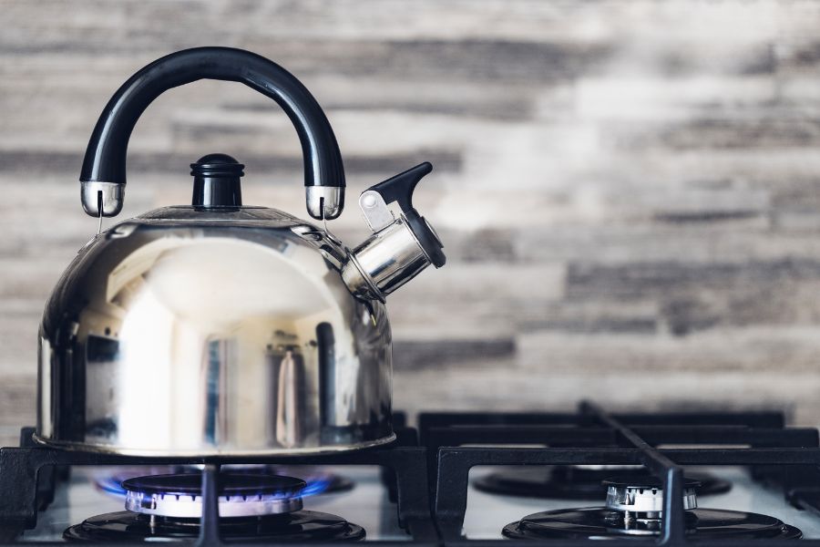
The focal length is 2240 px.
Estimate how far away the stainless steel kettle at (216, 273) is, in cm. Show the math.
Edges: (66, 267), (443, 265)
Physical size ~ 21.2 cm
Apparent size = sqrt((443 - 66)**2 + (267 - 265)**2) = 377 px
Distance = focal length * physical size / apparent size = 2240 * 21.2 / 377 = 126.0 cm
